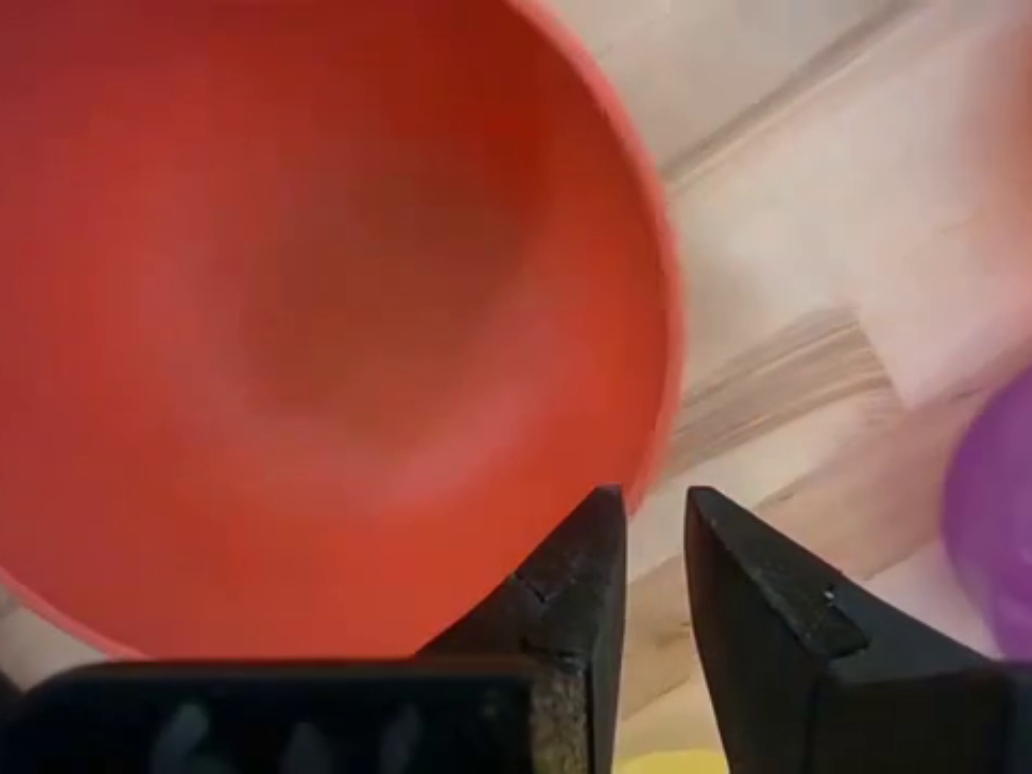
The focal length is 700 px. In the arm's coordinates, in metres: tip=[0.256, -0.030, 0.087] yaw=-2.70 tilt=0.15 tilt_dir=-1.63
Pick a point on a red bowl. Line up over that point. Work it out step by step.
Red bowl: at (287, 302)
Spot straight below the gripper: (605, 388)
Gap right in the picture ≈ -0.089 m
Gap up in the picture ≈ 0.025 m
Picture right, in the arm's axes = (cos(yaw), sin(yaw)) = (cos(-2.70), sin(-2.70)) = (-0.904, -0.427)
Picture up, in the arm's axes = (-sin(yaw), cos(yaw)) = (0.427, -0.904)
Move = gap right × picture right + gap up × picture up = -0.089 × (-0.904, -0.427) + 0.025 × (0.427, -0.904) = (0.091, 0.015) m
New position = tip + move = (0.256, -0.030) + (0.091, 0.015) = (0.347, -0.015) m
Length of the move = √(0.091² + 0.015²) = 0.092 m
Lined up before the move (within 0.02 m)? 0.092 ≥ 0.02, so no
